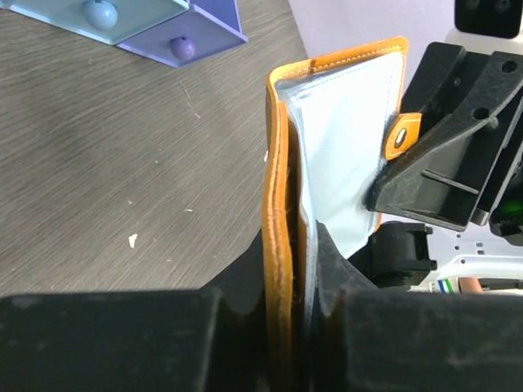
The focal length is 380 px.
the card holder at (334, 91) horizontal side vs hand	right
the card holder at (334, 91) along-axis offset from the gripper tips (m)	0.019
